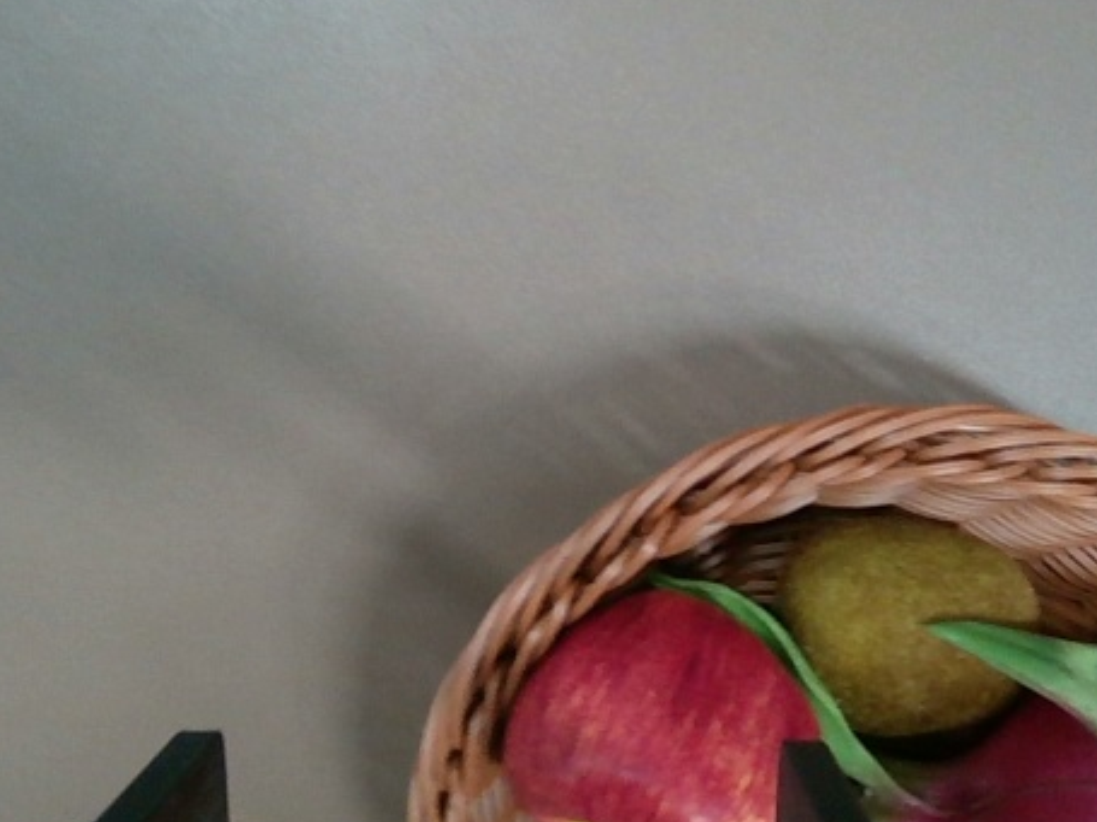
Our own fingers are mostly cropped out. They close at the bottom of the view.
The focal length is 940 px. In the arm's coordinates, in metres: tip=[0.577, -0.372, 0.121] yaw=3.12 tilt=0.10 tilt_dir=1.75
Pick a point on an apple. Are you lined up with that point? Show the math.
Apple: at (654, 719)
Spot straight below the gripper: (513, 650)
Error right in the image ≈ 0.030 m
Error up in the image ≈ -0.004 m
Image right, in the arm's axes = (cos(yaw), sin(yaw)) = (cos(3.12), sin(3.12)) = (-1.000, 0.022)
Image up, in the arm's axes = (-sin(yaw), cos(yaw)) = (-0.022, -1.000)
Move = error right × image right + error up × image up = 0.030 × (-1.000, 0.022) + (-0.004) × (-0.022, -1.000) = (-0.030, 0.005) m
Target = tip + move = (0.577, -0.372) + (-0.030, 0.005) = (0.547, -0.367) m
Distance to move = √((-0.030)² + 0.005²) = 0.030 m
Lined up (within 0.02 m)? 0.030 ≥ 0.02, so no
